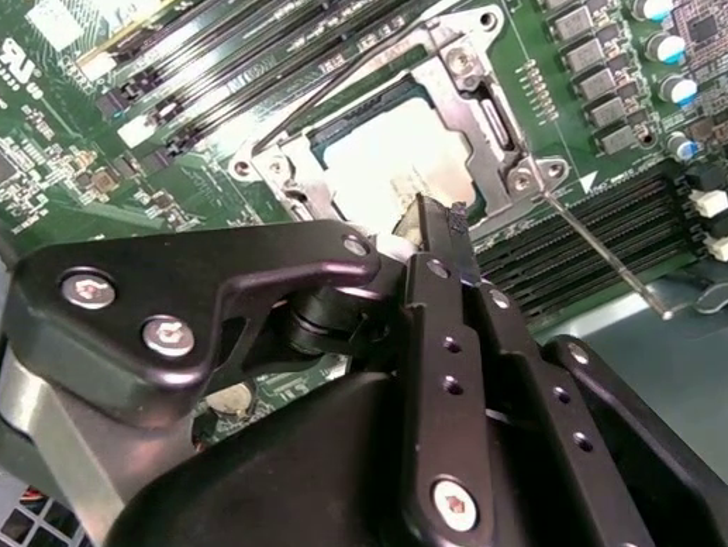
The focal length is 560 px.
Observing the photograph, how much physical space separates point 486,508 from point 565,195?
155mm

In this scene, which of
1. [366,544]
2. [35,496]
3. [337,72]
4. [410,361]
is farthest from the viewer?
[35,496]

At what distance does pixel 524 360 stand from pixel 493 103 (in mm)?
109

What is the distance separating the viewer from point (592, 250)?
206 millimetres

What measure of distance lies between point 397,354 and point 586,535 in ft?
0.131

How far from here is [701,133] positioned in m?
0.182

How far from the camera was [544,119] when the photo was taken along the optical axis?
18.3 centimetres

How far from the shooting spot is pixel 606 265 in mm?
210

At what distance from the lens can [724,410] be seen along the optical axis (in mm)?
165

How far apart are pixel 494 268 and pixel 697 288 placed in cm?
7.8

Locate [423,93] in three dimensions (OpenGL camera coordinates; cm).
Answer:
(1.9, 5.7, -17.4)

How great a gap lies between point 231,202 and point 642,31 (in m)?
0.147

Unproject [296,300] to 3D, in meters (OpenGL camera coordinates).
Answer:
(-0.013, -0.005, -0.108)

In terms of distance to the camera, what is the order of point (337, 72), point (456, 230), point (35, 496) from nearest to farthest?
1. point (456, 230)
2. point (337, 72)
3. point (35, 496)

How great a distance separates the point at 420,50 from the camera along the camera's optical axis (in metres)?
0.172

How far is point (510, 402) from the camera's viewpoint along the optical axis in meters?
0.094

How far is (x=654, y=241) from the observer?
0.665ft

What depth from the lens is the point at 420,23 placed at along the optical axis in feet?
0.552

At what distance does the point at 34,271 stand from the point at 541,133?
0.160m

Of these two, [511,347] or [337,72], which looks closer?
[511,347]

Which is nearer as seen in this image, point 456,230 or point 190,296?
point 190,296

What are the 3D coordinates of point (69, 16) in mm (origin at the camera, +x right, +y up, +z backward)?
(-90, 78, -172)

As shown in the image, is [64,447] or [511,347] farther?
[511,347]
